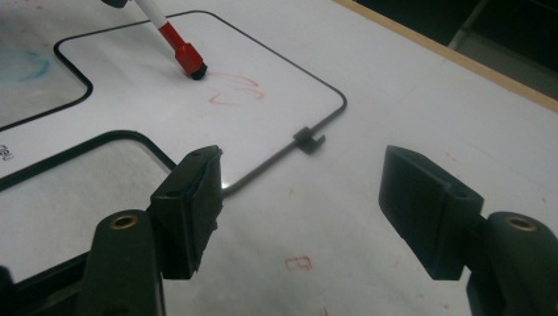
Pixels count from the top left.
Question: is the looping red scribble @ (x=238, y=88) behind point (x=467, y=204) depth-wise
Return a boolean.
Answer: True

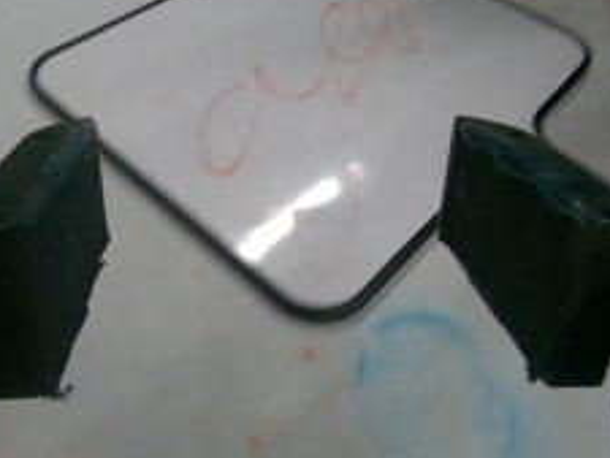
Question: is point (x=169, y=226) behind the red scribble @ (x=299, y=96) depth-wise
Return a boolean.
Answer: False

